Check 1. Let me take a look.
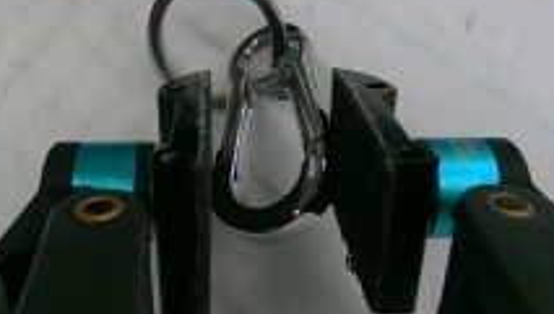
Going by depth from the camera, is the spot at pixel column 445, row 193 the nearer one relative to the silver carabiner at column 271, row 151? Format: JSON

{"estimate": true}

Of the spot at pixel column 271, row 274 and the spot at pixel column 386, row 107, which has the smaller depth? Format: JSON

{"estimate": "spot at pixel column 386, row 107"}

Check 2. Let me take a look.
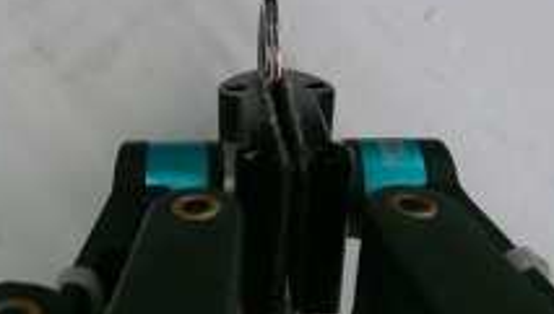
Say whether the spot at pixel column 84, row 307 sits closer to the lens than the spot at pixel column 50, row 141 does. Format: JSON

{"estimate": true}

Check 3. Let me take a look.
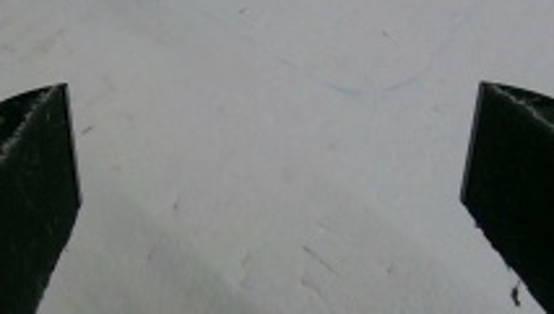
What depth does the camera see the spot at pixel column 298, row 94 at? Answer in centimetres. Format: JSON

{"estimate_cm": 21.4}

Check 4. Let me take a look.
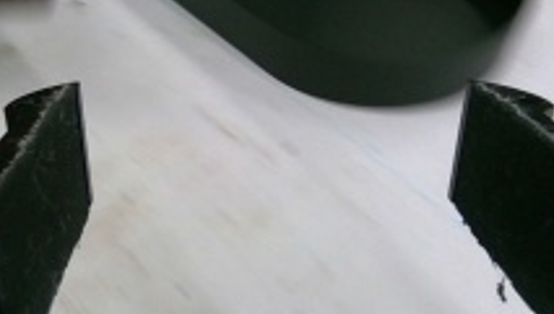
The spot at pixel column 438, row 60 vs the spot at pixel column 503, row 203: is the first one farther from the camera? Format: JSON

{"estimate": true}

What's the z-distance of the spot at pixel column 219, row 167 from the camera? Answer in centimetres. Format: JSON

{"estimate_cm": 24.2}

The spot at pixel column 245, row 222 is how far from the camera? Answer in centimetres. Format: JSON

{"estimate_cm": 22.4}

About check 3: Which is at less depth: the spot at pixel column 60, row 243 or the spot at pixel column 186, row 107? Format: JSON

{"estimate": "spot at pixel column 60, row 243"}

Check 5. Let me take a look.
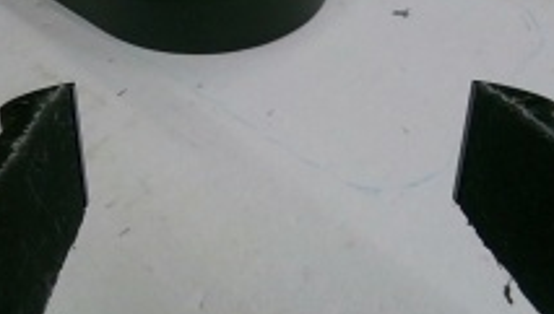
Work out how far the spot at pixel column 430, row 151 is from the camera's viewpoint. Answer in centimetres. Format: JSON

{"estimate_cm": 25.0}

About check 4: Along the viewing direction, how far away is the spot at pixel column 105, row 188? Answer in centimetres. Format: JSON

{"estimate_cm": 23.0}

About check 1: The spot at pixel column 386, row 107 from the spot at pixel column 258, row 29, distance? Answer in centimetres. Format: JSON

{"estimate_cm": 4.9}

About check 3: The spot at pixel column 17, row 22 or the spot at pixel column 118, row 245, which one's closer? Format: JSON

{"estimate": "spot at pixel column 118, row 245"}

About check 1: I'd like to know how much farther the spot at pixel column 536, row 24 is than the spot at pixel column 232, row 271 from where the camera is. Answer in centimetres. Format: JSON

{"estimate_cm": 2.3}

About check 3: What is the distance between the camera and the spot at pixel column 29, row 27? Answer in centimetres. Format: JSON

{"estimate_cm": 21.3}

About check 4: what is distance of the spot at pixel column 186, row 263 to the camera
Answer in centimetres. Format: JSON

{"estimate_cm": 21.0}

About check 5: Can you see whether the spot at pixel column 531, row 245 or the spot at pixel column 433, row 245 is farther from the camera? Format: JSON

{"estimate": "spot at pixel column 433, row 245"}

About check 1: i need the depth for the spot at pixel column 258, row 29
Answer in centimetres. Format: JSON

{"estimate_cm": 12.9}

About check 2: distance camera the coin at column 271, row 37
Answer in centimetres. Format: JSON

{"estimate_cm": 10.6}

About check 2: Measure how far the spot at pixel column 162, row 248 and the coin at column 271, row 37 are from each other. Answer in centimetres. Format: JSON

{"estimate_cm": 5.3}

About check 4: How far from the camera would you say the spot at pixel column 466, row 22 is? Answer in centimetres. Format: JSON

{"estimate_cm": 31.6}

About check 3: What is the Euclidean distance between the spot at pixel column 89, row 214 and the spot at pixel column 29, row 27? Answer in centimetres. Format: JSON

{"estimate_cm": 9.0}

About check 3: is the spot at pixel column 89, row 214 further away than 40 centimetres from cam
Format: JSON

{"estimate": false}

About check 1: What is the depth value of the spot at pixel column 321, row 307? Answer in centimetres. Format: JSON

{"estimate_cm": 11.0}

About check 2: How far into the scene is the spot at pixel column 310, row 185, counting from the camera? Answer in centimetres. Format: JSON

{"estimate_cm": 8.6}

